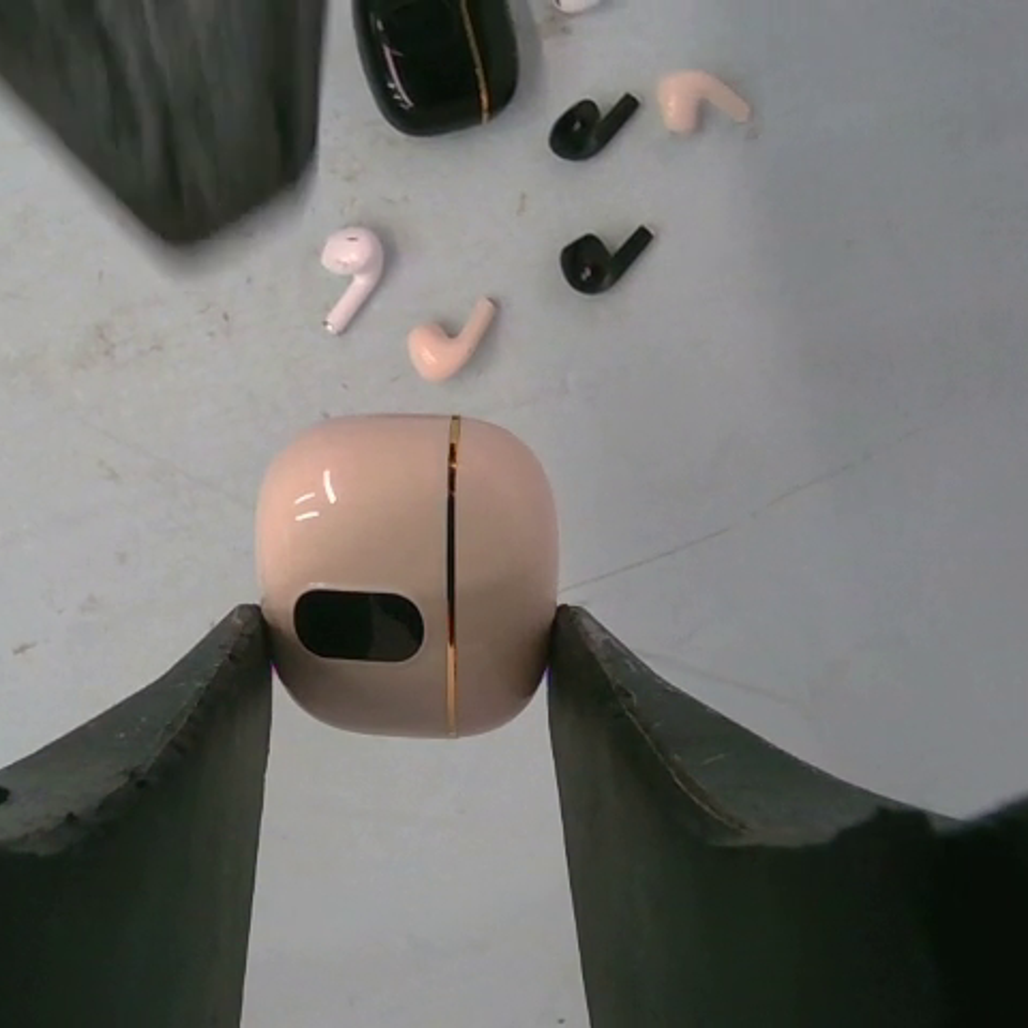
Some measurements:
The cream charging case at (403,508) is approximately 42 mm in width.
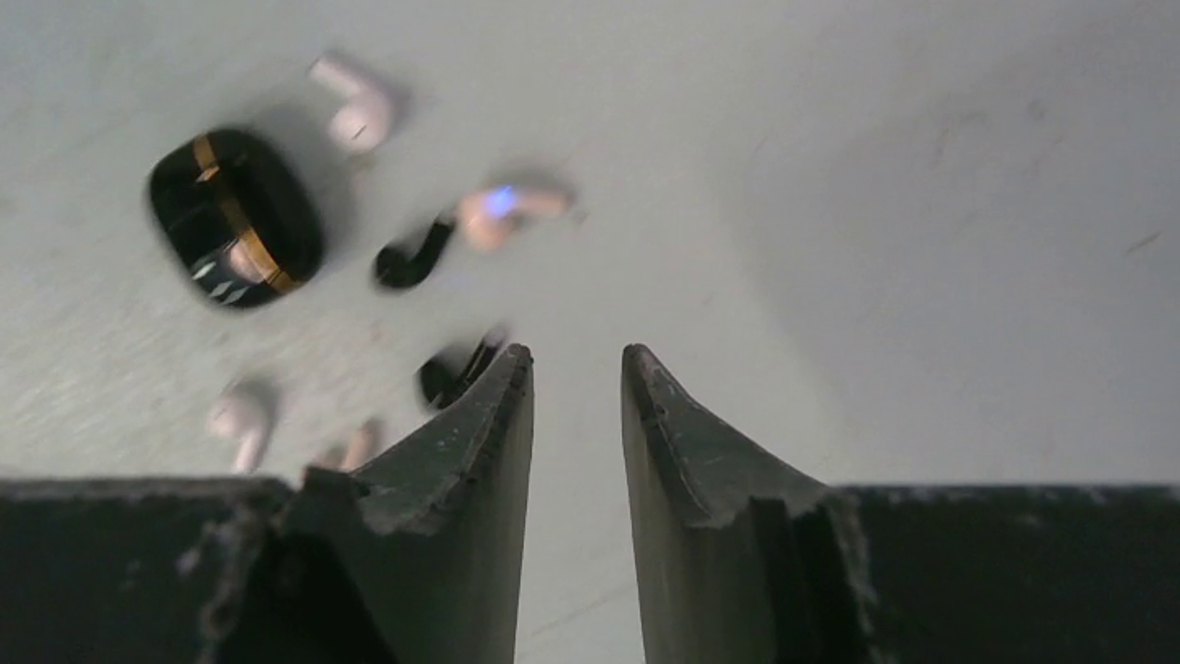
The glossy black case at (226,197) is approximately 42 mm in width.
